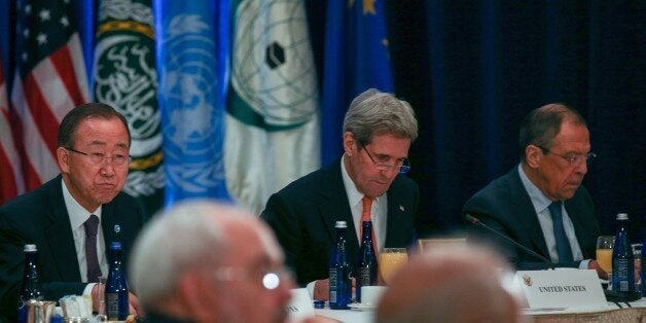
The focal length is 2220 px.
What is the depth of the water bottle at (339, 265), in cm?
817.2
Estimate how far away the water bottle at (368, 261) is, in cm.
867.2
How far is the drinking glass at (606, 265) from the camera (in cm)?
932.0
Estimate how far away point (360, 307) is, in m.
7.926
